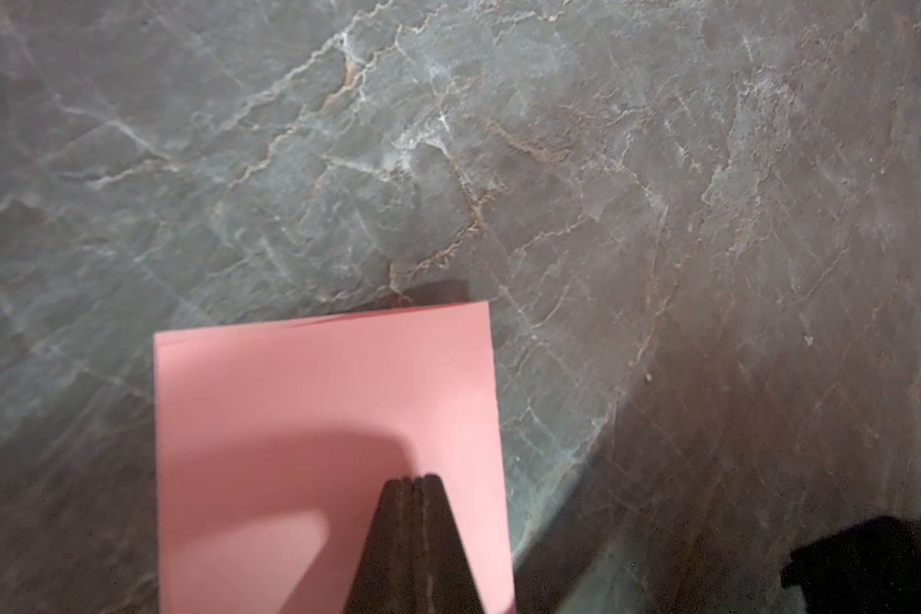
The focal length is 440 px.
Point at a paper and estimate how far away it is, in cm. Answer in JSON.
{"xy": [304, 410], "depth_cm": 9.4}
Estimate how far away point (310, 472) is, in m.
0.093
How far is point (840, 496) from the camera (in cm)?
17.0
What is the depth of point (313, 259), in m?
0.102
